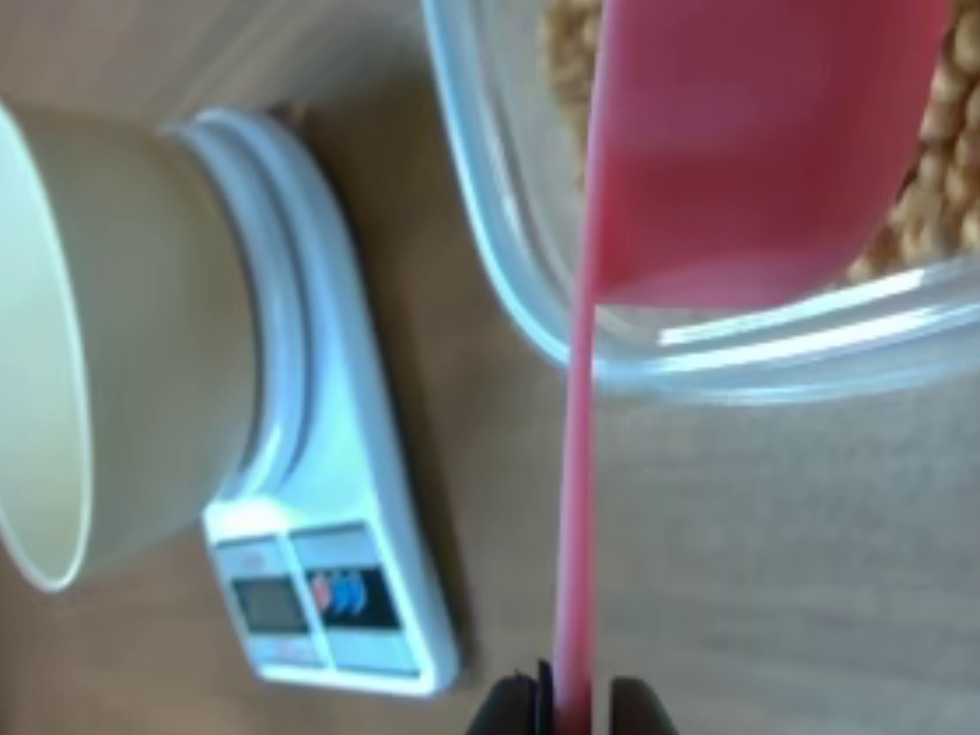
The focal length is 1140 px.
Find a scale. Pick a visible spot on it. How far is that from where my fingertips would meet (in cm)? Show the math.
Where the fingertips would meet: at (573, 733), depth ≈ 9.5 cm
Scale: at (320, 558), depth ≈ 40.5 cm
Ahead = object depth − fingertip depth = 40.5 − 9.5 = 31.0 cm
Right of the fingertips ≈ -9.1 cm
Down from the fingertips ≈ 5.1 cm
Total distance = √(ahead² + right² + down²) = √(31.0² + (-9.1)² + 5.1²) = 32.7 cm
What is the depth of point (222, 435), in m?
0.362
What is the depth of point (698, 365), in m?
0.180
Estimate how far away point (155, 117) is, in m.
0.524
